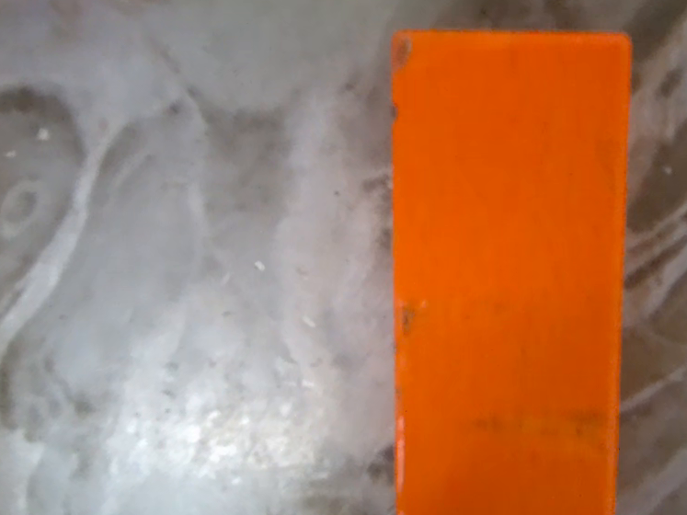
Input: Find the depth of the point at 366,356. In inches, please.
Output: 3.8 in
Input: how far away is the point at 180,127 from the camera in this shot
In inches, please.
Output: 3.8 in
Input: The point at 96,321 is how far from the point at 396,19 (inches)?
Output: 2.4 in
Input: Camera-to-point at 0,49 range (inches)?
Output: 4.0 in
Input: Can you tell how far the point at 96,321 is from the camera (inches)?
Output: 4.1 in
